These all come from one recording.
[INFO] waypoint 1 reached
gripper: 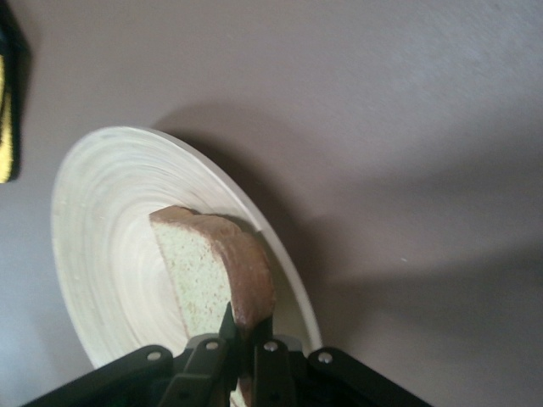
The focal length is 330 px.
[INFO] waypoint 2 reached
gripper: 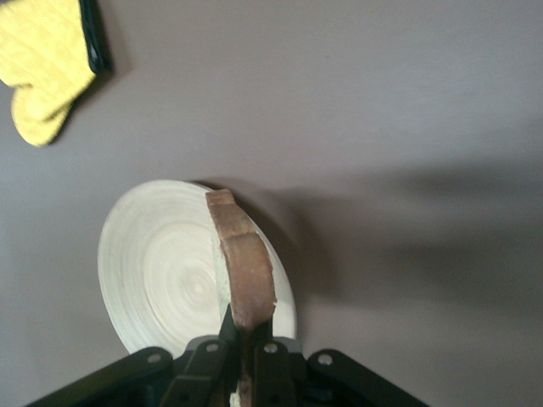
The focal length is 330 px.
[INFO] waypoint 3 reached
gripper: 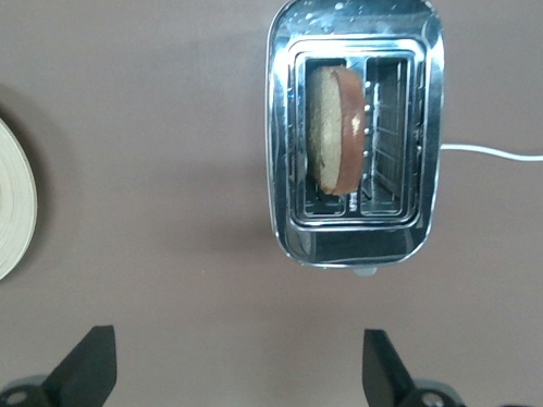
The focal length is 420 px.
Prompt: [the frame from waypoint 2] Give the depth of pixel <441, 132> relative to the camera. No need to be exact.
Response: 288 millimeters.

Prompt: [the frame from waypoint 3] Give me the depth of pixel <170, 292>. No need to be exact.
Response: 609 millimeters.

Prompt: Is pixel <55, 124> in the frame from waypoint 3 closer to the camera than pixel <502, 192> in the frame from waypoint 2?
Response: No.

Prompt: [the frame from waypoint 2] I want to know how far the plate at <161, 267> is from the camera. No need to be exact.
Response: 454 millimeters.

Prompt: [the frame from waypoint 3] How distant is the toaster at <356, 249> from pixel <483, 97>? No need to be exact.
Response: 298 millimeters.

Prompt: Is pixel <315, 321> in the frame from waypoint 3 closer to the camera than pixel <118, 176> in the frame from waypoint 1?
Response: No.

